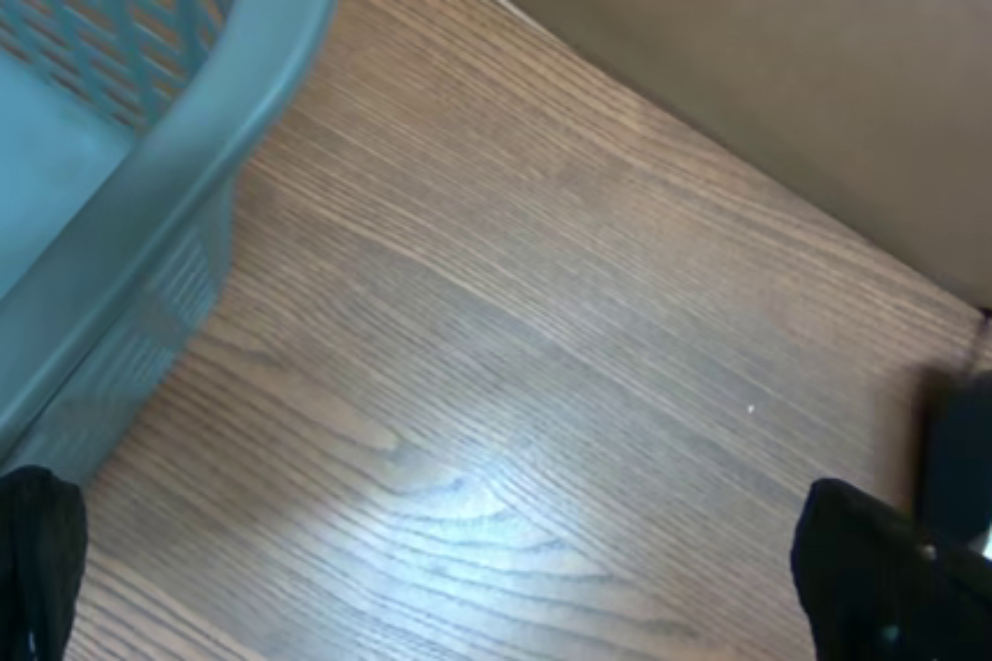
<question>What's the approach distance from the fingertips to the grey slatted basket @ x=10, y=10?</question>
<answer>10.9 in</answer>
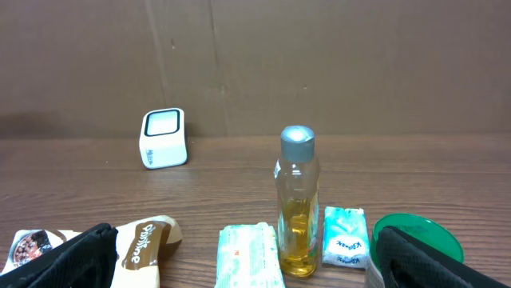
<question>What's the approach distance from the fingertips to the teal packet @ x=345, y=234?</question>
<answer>6.3 in</answer>
